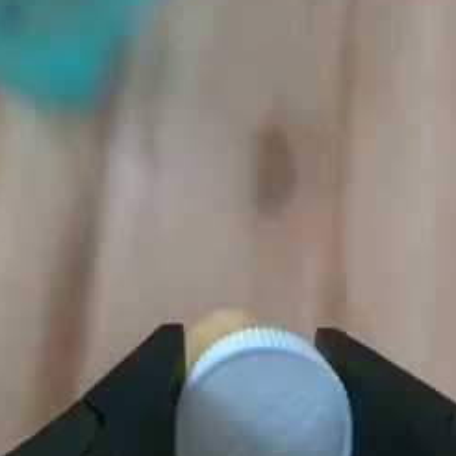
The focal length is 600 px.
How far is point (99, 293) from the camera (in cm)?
24.5
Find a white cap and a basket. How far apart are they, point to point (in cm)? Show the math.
White cap: pixel (266, 386), depth: about 8.3 cm
Basket: pixel (50, 45), depth: about 26.3 cm
Difference across the image: about 13.4 cm
Depth difference = 26.3 - 8.3 = 18.0 cm
Straight-line distance = sqrt(difference across the image^2 + depth difference^2) = sqrt(13.4^2 + 18.0^2) = 22.4 cm
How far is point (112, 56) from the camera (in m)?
0.266
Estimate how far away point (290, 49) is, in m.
0.275
